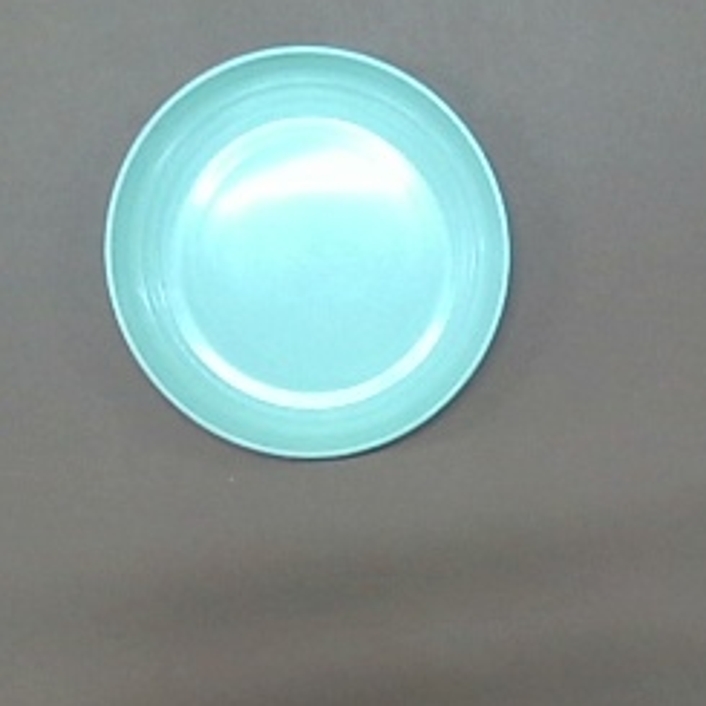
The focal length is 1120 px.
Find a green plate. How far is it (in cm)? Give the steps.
Pixel: (306, 229)
Endpoints: (308, 47), (308, 456)
Apparent size = 456 - 47 = 409 px
True size ≈ 19.7 cm
Depth = focal length × true size / apparent size = 1120 × 19.7 / 409 = 53.9 cm
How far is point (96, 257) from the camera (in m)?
0.566
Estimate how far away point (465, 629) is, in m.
0.604
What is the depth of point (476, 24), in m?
0.549
